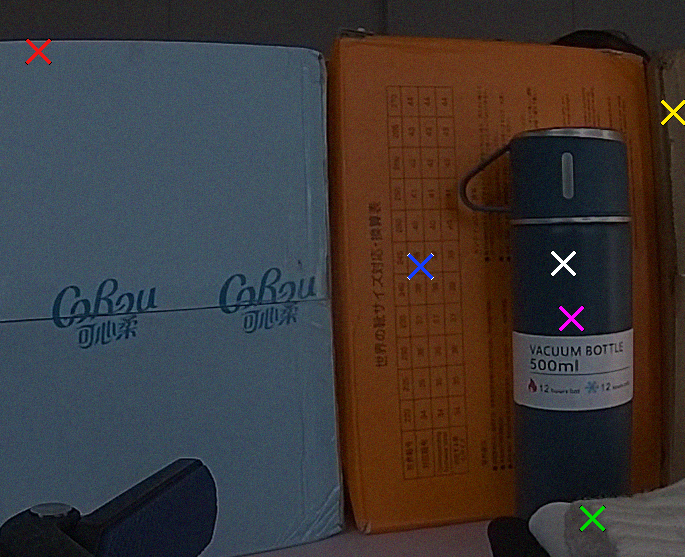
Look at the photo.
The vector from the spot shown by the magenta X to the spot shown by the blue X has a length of 9.3 cm.
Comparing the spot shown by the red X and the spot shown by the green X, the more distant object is the spot shown by the red X.
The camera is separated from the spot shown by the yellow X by 40.6 cm.
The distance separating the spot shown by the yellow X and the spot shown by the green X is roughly 26.7 cm.
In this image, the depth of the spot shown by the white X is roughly 36.5 cm.
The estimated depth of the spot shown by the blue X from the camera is 41.9 cm.
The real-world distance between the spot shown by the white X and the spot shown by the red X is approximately 28.5 cm.
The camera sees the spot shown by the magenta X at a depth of 36.5 cm.
